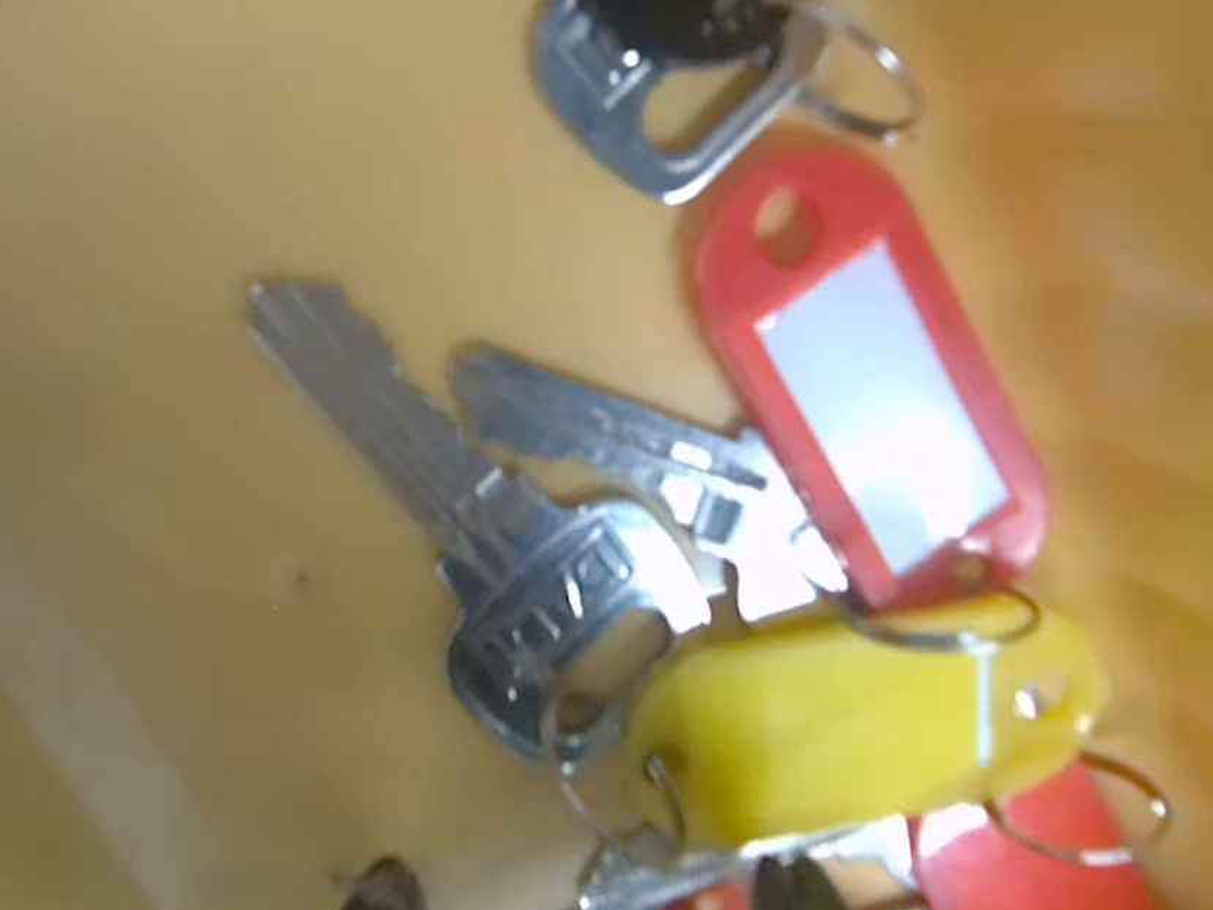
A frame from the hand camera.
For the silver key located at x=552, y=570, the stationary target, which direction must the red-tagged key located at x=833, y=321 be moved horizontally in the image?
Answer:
left
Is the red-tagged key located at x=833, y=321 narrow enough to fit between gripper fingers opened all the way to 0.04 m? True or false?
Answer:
true
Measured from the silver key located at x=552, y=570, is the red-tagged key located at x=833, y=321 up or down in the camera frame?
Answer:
up
